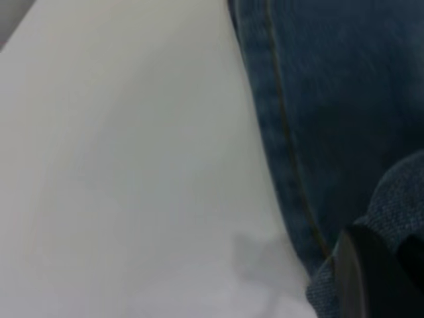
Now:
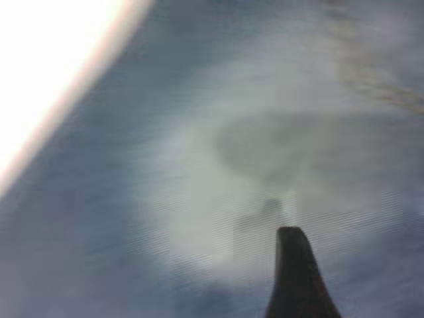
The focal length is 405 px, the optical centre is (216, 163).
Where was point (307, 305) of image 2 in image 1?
on the gripper
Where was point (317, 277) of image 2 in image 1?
on the gripper
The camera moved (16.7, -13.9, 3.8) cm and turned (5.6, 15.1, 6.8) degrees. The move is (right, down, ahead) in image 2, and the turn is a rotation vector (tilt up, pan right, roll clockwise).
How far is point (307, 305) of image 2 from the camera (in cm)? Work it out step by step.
In image 1: it moves with the camera, so can't triangulate
Depth by eye ≈ 8.4 cm
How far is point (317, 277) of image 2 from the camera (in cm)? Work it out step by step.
In image 1: it moves with the camera, so can't triangulate
Depth by eye ≈ 9.6 cm
